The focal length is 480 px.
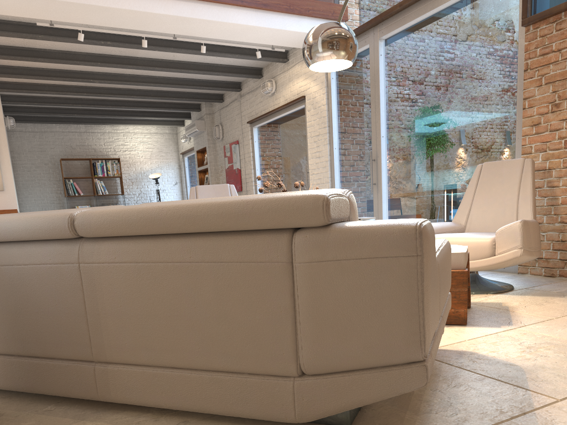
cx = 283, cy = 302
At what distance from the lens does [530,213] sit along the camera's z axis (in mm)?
3704

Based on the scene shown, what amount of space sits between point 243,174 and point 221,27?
364 cm

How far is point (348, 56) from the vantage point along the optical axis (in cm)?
268

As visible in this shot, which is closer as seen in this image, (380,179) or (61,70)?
(380,179)

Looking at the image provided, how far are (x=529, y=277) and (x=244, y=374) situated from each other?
3.46 metres

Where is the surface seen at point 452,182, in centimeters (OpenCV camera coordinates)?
(174, -123, 498)

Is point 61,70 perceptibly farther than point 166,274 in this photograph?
Yes

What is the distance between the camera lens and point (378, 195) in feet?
19.5

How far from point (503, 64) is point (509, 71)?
100mm

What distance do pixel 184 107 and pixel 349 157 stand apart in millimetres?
5249

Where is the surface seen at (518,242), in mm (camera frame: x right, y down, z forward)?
(1549, -398, 3182)

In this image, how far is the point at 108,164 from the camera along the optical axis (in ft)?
38.1

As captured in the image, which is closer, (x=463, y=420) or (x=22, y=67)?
(x=463, y=420)

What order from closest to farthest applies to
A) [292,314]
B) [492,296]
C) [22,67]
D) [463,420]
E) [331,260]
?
[331,260] < [292,314] < [463,420] < [492,296] < [22,67]

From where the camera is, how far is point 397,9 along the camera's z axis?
16.8 feet

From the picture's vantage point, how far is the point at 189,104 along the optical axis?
10190 mm

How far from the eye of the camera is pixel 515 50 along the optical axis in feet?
13.7

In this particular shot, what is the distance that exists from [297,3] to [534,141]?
11.6 ft

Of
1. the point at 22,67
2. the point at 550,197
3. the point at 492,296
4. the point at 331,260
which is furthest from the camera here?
the point at 22,67

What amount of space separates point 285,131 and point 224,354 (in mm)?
6956

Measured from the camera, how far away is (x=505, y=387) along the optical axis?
5.86 feet

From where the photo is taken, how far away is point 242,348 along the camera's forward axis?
150 centimetres

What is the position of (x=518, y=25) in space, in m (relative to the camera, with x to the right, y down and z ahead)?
(2.00, -2.36, 4.12)
